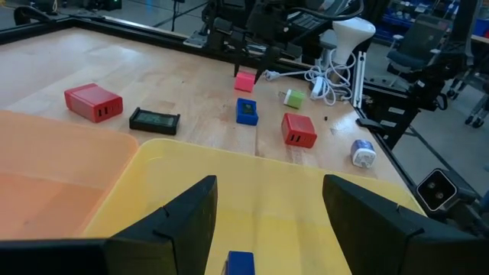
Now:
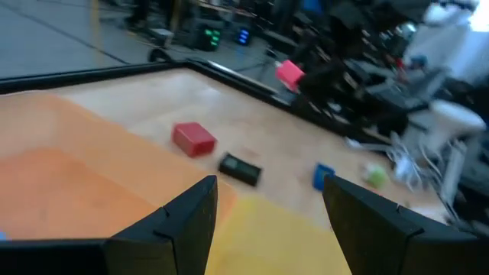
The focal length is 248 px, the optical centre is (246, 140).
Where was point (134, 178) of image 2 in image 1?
[23, 158]
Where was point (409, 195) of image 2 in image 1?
[326, 108]
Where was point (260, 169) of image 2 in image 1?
[177, 117]
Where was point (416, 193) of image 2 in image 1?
[332, 105]
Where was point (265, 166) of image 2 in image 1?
[182, 113]
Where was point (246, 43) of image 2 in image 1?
out of view
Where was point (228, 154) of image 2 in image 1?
[138, 110]
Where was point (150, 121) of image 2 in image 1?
[35, 94]
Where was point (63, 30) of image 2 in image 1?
out of view
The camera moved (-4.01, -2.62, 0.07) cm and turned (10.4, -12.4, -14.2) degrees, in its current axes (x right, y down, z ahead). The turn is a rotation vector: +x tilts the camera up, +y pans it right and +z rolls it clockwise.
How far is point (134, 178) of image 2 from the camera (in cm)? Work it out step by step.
Same point in image 1: (23, 158)
Lens distortion: small
Corrected for the turn = (23, 158) rotated by (-10.4, 12.4, 14.2) degrees = (100, 156)
Parallax in x = 100 - 134 = -34 px
Pixels from centre = 100 - 246 = -146 px
Depth = (focal length * move right - pixels from centre * move ahead) / parallax = (248 * (-4.01) - (-146) * 0.07) / (-34) = (-994.48 - (-10.22)) / (-34) = -984.26 / (-34) = 28.9 cm
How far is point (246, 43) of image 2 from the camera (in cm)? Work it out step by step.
Same point in image 1: out of view, so can't triangulate
Depth ≈ 597.4 cm
